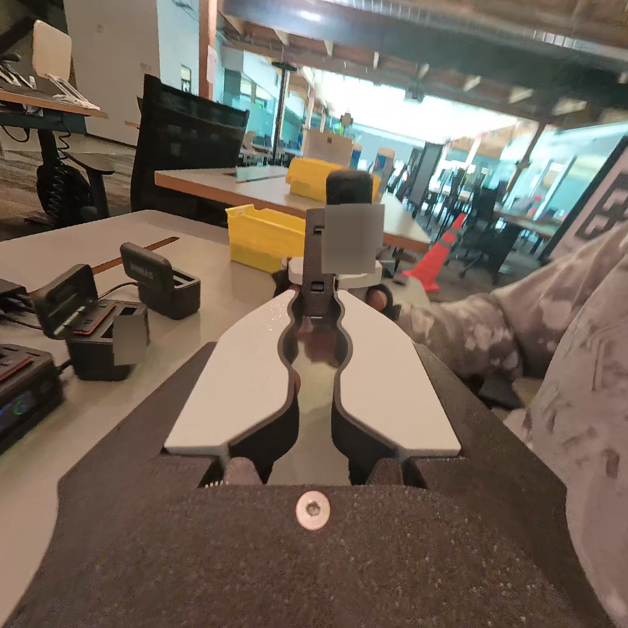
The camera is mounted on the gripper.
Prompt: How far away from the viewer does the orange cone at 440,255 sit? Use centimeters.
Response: About 255.1 centimeters.

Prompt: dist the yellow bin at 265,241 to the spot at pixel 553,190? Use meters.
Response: About 6.213 meters.

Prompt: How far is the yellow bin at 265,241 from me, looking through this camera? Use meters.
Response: About 0.545 meters.

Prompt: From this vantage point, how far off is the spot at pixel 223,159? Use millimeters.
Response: About 1194 millimeters.

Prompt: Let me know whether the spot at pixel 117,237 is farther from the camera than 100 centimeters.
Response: No.

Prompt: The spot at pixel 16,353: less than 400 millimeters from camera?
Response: Yes.

